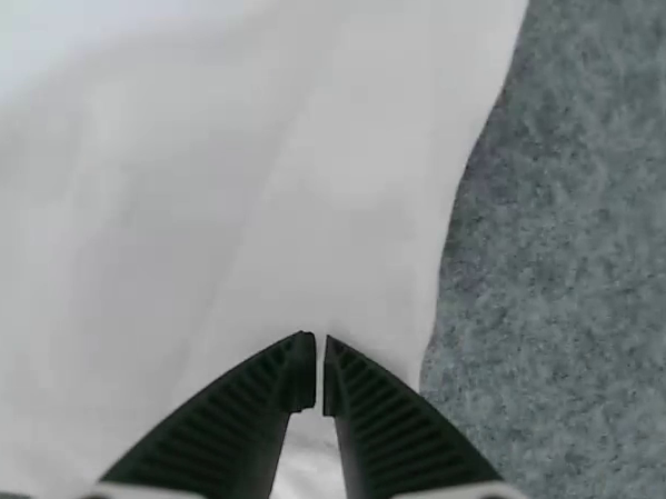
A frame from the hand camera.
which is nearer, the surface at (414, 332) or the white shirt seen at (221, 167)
The white shirt seen at (221, 167).

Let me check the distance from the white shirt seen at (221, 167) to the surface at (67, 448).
Roughly 9.0 cm.

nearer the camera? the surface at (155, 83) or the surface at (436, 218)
The surface at (155, 83).

